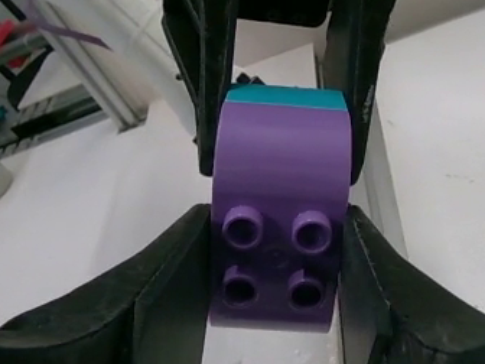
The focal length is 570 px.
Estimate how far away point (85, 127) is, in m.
0.913
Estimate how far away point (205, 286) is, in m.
0.125
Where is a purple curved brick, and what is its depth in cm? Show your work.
Position in the image: (280, 181)
Opposite edges: (272, 328), (286, 90)
Size in the image = √((286 - 272)² + (328 - 90)²) = 238 px
Real size ≈ 6.0 cm
Depth = focal length · real size / size in the image = 570 · 6.0 / 238 = 14.4 cm
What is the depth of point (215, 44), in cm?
15.5
